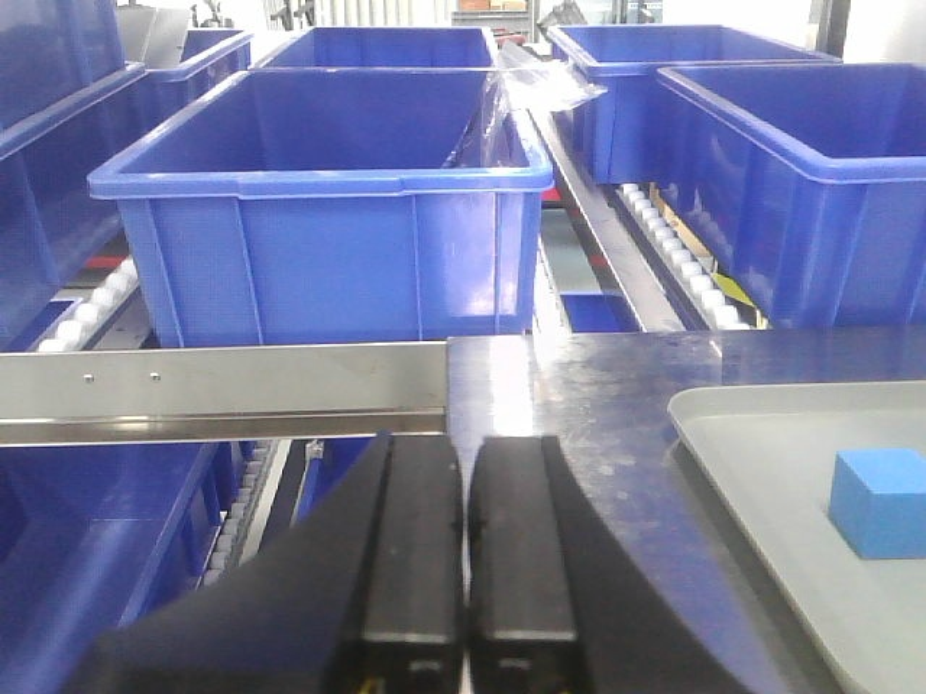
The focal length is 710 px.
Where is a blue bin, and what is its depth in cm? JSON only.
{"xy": [297, 210], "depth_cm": 54.4}
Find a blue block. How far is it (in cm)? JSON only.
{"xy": [878, 483], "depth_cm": 30.9}
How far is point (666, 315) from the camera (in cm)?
62.9
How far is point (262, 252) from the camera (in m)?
0.563
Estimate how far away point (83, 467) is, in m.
1.008
